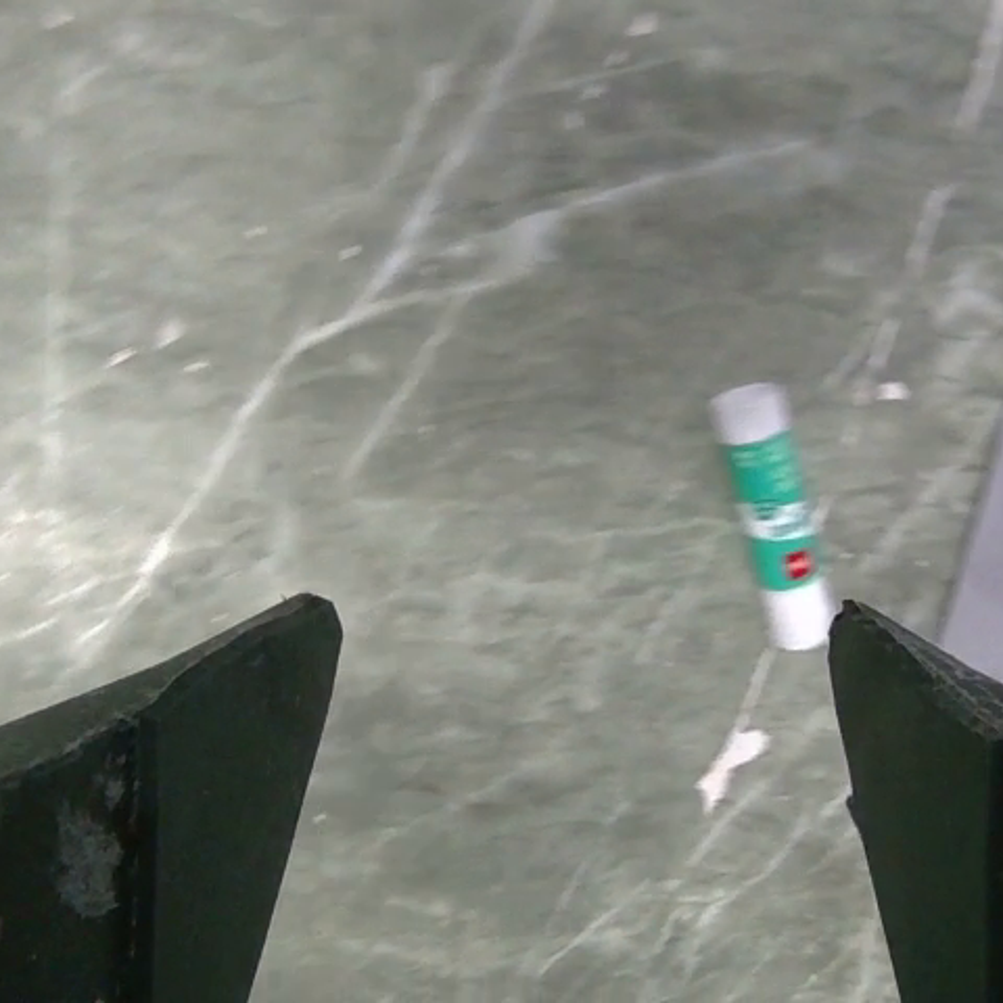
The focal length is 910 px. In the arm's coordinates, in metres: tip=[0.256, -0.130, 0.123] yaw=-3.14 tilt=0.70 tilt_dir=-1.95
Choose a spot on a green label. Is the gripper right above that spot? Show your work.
Green label: at (763, 460)
Going straight down, the gripper lands at: (475, 474)
Error right in the picture ~ 0.078 m
Error up in the picture ~ 0.004 m
Picture right, in the arm's axes = (cos(yaw), sin(yaw)) = (cos(-3.14), sin(-3.14)) = (-1.000, -0.002)
Picture up, in the arm's axes = (-sin(yaw), cos(yaw)) = (0.002, -1.000)
Move = error right * picture right + error up * picture up = 0.078 * (-1.000, -0.002) + 0.004 * (0.002, -1.000) = (-0.078, -0.004) m
Target = tip + move = (0.256, -0.130) + (-0.078, -0.004) = (0.178, -0.134) m
Distance to move = sqrt((-0.078)**2 + (-0.004)**2) = 0.078 m
Lined up (within 0.02 m)? 0.078 >= 0.02, so no
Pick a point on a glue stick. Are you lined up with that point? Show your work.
Glue stick: at (751, 408)
Going straight down, the gripper lands at: (475, 474)
Error right in the picture ~ 0.074 m
Error up in the picture ~ 0.019 m
Picture right, in the arm's axes = (cos(yaw), sin(yaw)) = (cos(-3.14), sin(-3.14)) = (-1.000, -0.002)
Picture up, in the arm's axes = (-sin(yaw), cos(yaw)) = (0.002, -1.000)
Move = error right * picture right + error up * picture up = 0.074 * (-1.000, -0.002) + 0.019 * (0.002, -1.000) = (-0.074, -0.019) m
Target = tip + move = (0.256, -0.130) + (-0.074, -0.019) = (0.182, -0.149) m
Distance to move = sqrt((-0.074)**2 + (-0.019)**2) = 0.076 m
Lined up (within 0.02 m)? 0.076 >= 0.02, so no
